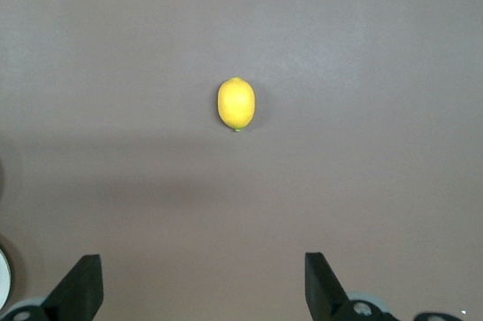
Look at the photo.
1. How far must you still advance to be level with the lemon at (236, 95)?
around 41 cm
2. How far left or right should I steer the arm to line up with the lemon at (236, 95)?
right: 3 cm
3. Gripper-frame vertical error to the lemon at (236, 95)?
up: 7 cm
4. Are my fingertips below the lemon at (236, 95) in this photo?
yes
